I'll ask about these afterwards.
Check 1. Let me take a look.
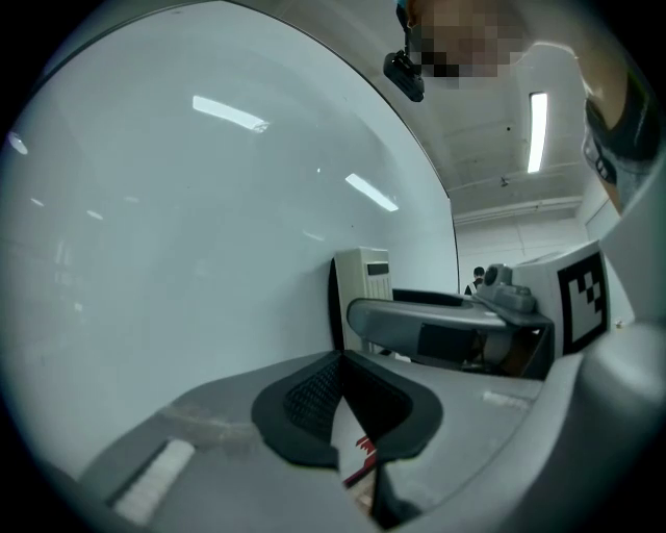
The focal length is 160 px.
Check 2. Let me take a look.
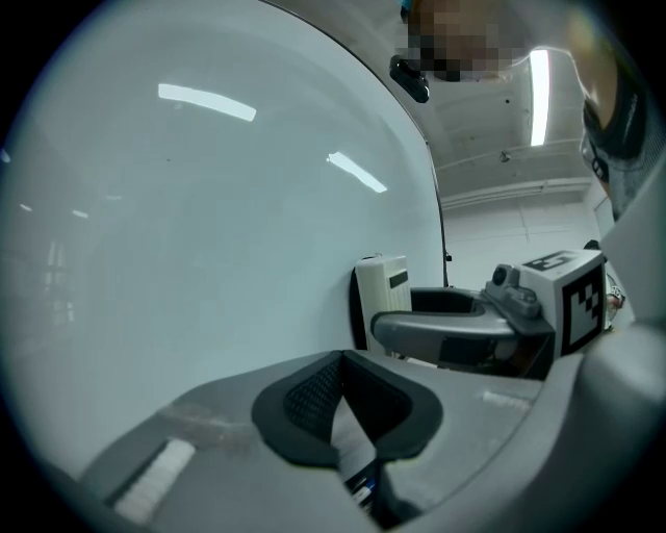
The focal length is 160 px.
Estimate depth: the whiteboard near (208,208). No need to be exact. 86 millimeters.
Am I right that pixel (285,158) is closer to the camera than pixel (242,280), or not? Nope.
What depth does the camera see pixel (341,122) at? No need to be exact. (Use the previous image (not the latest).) 192 millimeters.
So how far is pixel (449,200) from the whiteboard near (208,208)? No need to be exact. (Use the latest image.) 3411 millimeters.
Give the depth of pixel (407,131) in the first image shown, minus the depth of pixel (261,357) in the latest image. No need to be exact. 301 millimeters.
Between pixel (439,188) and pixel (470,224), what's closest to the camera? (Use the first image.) Pixel (439,188).
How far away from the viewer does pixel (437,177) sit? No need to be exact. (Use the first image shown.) 567 millimeters.
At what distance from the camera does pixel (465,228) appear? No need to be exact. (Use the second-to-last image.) 2596 millimeters.
